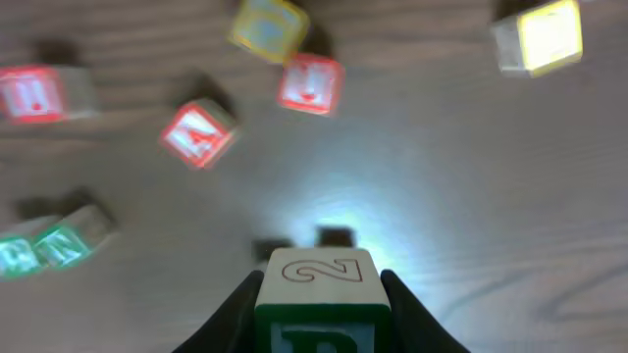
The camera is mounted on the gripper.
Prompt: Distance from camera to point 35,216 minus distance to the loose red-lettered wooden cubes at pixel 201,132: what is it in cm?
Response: It's 5.2 cm deeper.

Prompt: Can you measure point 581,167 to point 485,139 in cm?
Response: Looks like 7.5 cm.

